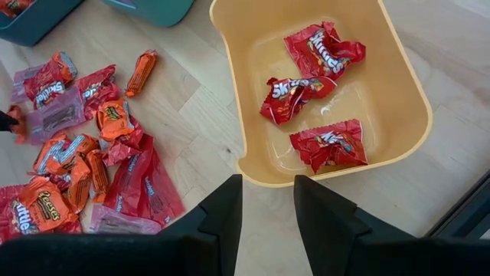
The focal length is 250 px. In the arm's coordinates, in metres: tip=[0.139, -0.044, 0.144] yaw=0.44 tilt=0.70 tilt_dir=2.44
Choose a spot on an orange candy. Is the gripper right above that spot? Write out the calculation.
Orange candy: at (147, 60)
Going straight down, the gripper lands at: (307, 195)
Offset right in the image ≈ -0.203 m
Offset up in the image ≈ 0.183 m
Image right, in the arm's axes = (cos(yaw), sin(yaw)) = (cos(0.44), sin(0.44)) = (0.905, 0.426)
Image up, in the arm's axes = (-sin(yaw), cos(yaw)) = (-0.426, 0.905)
Move = offset right × image right + offset up × image up = -0.203 × (0.905, 0.426) + 0.183 × (-0.426, 0.905) = (-0.262, 0.079) m
New position = tip + move = (0.139, -0.044) + (-0.262, 0.079) = (-0.123, 0.035) m
Length of the move = √((-0.262)² + 0.079²) = 0.274 m
Lined up (within 0.02 m)? 0.274 ≥ 0.02, so no
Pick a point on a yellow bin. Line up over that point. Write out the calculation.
Yellow bin: at (378, 96)
Going straight down, the gripper lands at: (307, 195)
Offset right in the image ≈ 0.073 m
Offset up in the image ≈ 0.090 m
Image right, in the arm's axes = (cos(yaw), sin(yaw)) = (cos(0.44), sin(0.44)) = (0.905, 0.426)
Image up, in the arm's axes = (-sin(yaw), cos(yaw)) = (-0.426, 0.905)
Move = offset right × image right + offset up × image up = 0.073 × (0.905, 0.426) + 0.090 × (-0.426, 0.905) = (0.028, 0.113) m
New position = tip + move = (0.139, -0.044) + (0.028, 0.113) = (0.167, 0.069) m
Length of the move = √(0.028² + 0.113²) = 0.116 m
Lined up already (within 0.02 m)? 0.116 ≥ 0.02, so no
